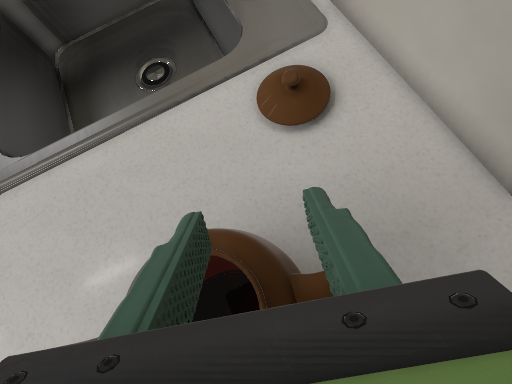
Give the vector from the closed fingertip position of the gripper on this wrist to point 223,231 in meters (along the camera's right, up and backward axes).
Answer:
(-0.023, -0.012, -0.049)

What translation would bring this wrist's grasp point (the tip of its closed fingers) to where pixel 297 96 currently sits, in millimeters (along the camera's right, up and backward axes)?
(46, 121, -184)

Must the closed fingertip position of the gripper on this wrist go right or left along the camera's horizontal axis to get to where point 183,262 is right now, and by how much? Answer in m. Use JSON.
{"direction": "left", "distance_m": 0.029}

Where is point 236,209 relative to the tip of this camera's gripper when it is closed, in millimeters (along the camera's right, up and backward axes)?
(-21, -3, -167)

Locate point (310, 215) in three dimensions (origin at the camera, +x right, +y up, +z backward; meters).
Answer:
(0.024, -0.011, -0.149)

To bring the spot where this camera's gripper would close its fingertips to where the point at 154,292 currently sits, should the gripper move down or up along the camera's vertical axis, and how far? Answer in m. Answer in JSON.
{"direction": "down", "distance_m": 0.018}

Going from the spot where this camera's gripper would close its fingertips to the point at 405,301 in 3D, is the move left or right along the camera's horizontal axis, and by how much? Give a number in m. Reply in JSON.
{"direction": "right", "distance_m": 0.030}

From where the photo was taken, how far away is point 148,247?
353mm

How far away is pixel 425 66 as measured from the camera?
0.333 metres

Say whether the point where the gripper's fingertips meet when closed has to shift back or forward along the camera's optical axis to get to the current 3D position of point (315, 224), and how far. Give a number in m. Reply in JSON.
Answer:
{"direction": "back", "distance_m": 0.045}

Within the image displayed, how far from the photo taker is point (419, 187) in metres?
0.326

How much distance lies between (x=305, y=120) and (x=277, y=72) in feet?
0.248

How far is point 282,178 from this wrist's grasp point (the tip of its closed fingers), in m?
0.176

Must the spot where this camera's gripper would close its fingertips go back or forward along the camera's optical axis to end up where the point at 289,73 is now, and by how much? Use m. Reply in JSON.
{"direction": "forward", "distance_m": 0.175}

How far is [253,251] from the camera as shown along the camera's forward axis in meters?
0.220

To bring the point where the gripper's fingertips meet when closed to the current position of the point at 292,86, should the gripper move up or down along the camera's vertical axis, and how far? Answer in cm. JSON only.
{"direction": "up", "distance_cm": 13.2}

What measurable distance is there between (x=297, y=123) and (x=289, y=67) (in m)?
0.079

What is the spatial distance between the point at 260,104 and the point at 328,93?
7.8cm

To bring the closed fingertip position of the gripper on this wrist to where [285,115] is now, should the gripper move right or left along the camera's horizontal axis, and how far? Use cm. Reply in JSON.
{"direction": "right", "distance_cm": 3.3}

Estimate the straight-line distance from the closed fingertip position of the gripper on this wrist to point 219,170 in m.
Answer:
0.198
